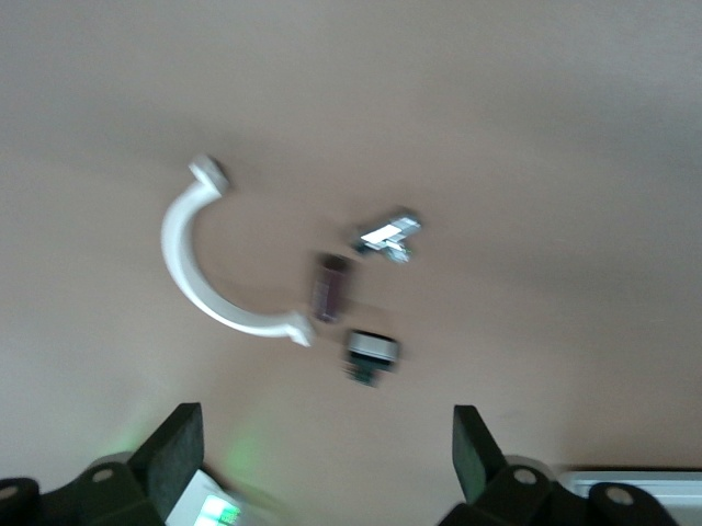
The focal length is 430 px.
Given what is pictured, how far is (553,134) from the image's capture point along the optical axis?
322 millimetres

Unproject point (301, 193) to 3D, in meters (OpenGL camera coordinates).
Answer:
(-0.047, 0.066, -0.375)

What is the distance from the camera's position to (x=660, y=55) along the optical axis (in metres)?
0.288

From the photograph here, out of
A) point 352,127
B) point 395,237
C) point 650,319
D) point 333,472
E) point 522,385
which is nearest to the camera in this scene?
point 352,127

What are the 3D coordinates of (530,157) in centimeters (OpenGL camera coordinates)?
(13.8, 8.7, -33.3)

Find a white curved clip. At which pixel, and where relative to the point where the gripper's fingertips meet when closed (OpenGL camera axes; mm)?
[192,263], offset (-153, 66, -263)

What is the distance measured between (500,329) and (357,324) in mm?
143

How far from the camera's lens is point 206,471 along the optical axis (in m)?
0.611

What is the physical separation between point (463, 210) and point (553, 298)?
0.406ft

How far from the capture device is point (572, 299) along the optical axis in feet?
1.283

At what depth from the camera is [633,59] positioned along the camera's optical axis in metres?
0.292

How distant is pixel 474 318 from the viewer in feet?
1.362

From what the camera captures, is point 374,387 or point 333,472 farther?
point 333,472

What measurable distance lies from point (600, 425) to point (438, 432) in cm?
17.8

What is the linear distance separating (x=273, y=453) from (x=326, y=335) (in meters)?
0.224

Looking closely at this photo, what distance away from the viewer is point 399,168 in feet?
1.153

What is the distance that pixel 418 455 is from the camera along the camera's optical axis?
528 mm

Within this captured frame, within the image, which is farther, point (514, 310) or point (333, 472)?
point (333, 472)
